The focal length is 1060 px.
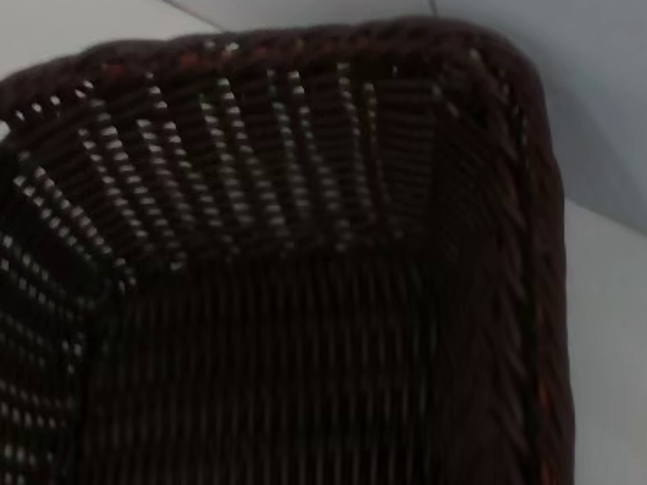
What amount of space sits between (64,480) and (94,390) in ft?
0.12

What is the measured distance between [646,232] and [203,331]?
6.52 inches

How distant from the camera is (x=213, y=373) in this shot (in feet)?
1.28

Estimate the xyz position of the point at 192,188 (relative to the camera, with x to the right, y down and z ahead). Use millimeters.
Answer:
(-49, -20, 394)

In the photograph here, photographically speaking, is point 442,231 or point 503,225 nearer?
point 503,225

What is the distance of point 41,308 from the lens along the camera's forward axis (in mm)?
397

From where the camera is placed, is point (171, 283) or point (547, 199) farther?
point (171, 283)

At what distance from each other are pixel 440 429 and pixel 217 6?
229 mm

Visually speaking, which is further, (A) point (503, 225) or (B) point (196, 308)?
(B) point (196, 308)

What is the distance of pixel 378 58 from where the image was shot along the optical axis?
331mm

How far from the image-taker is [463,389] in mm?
324

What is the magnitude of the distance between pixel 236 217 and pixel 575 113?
0.13 m

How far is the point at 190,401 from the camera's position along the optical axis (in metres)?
0.39

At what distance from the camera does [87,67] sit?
357 mm

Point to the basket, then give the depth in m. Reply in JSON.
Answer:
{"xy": [257, 392], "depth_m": 0.382}

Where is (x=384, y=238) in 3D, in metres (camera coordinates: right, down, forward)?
(0.023, -0.002, 0.399)

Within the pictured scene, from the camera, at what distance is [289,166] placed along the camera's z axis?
38.1 centimetres

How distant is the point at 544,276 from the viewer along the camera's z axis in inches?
10.86
